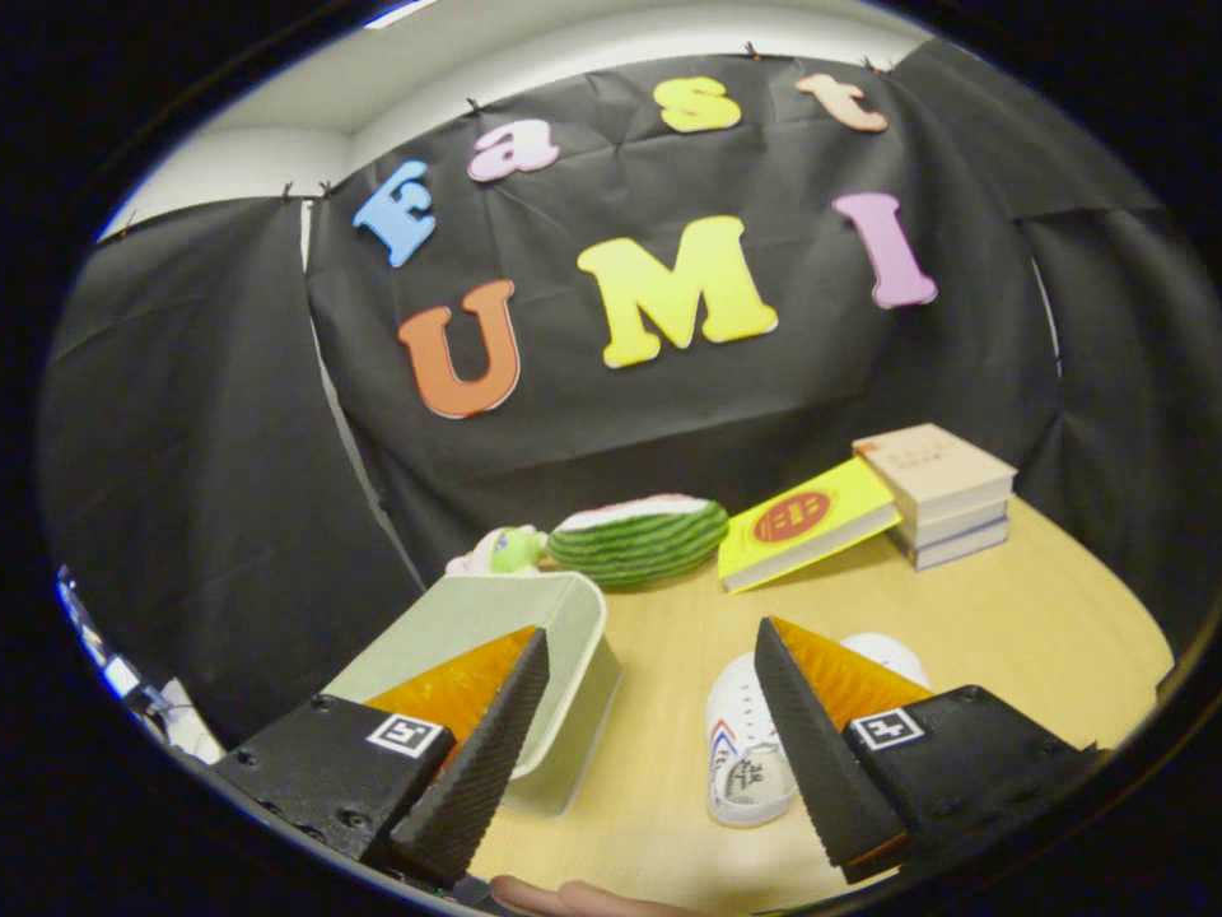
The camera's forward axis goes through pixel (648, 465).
Prompt: The camera defines the axes x right, y down, z forward. What's the position of the watermelon-shaped toy relative to it in mm?
Response: -12, 127, 596

Prompt: Output the position of the yellow book relative to the camera: x, y, z in mm, axes x right, y down, z forward.
Response: 228, 97, 570

